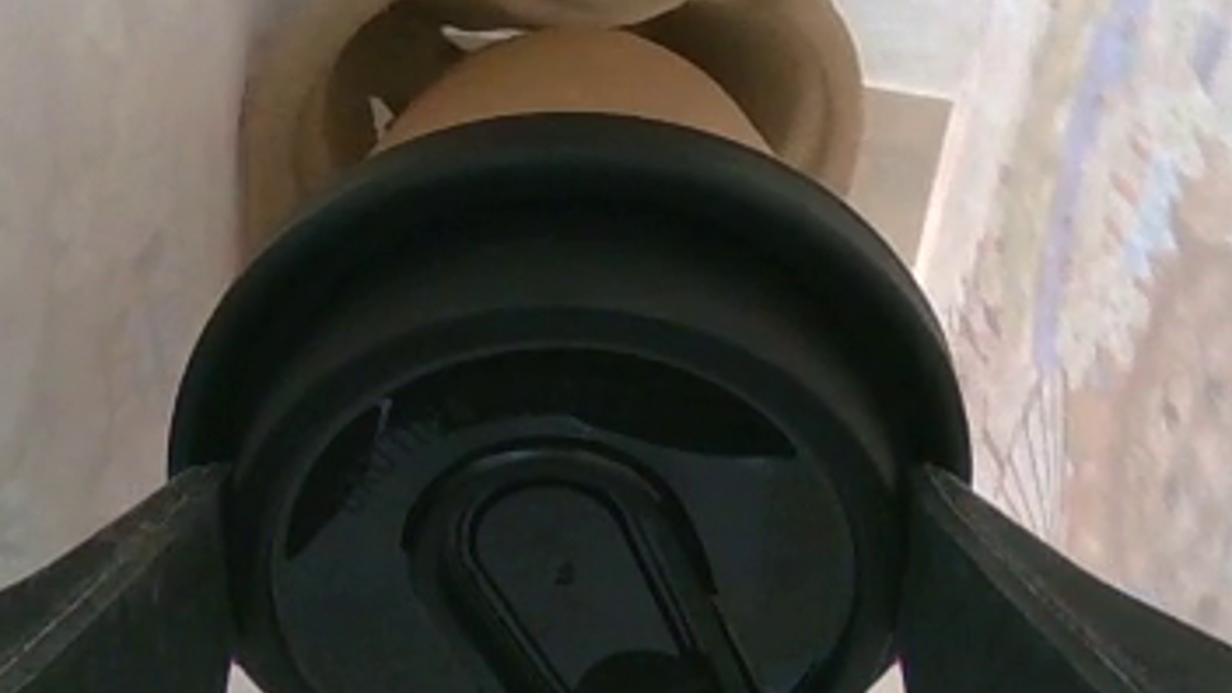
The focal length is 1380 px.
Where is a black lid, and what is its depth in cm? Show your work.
Position in the image: (568, 407)
Edge pixels: (210, 324), (894, 602)
Apparent size = √((894 − 210)² + (602 − 324)²) = 738 px
Actual size ≈ 7.5 cm
Distance from the camera = focal length × actual size / apparent size = 1380 × 7.5 / 738 = 14.0 cm
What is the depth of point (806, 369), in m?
0.128
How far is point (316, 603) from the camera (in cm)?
14.2
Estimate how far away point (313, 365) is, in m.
0.130
